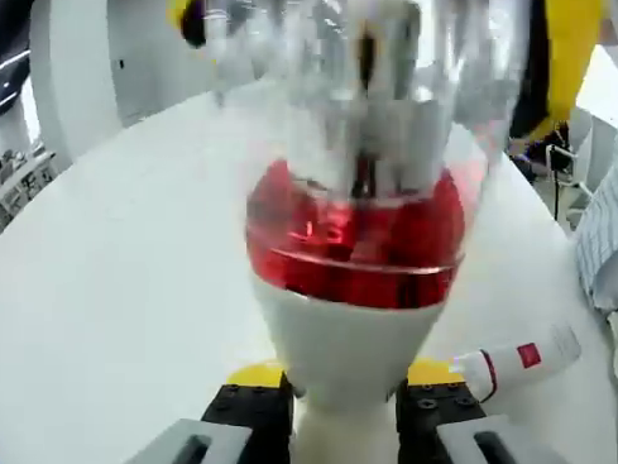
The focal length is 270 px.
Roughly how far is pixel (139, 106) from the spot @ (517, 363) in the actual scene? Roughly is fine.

around 362 cm

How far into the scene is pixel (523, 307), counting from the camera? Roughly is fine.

around 15 cm

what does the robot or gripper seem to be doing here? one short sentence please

it seems to be handling a white and red object above a white table.

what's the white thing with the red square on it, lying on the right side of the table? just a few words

a white bottle or tube

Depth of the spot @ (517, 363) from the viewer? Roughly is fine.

around 10 cm

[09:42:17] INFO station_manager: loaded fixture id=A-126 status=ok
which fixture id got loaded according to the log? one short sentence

the fixture id that got loaded is A-126.

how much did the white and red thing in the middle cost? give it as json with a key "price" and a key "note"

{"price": null, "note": "can't tell the price from the photo"}

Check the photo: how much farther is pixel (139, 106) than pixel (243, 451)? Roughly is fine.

around 245 cm

